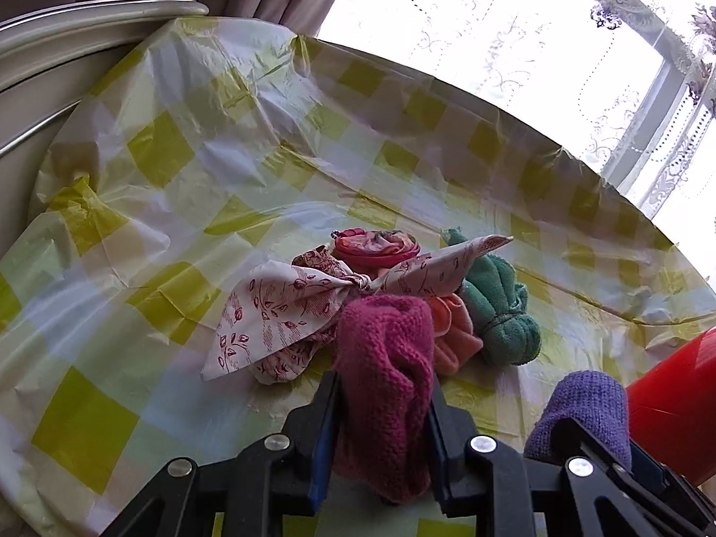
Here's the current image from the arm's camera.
In terms of depth, which comes first from the camera: the pink cloth at (384, 362) or the pink-and-white cloth at (280, 304)? Tell me briefly. -> Closer: the pink cloth
Let me know whether the pink cloth at (384, 362) exceeds 5cm in width. -> no
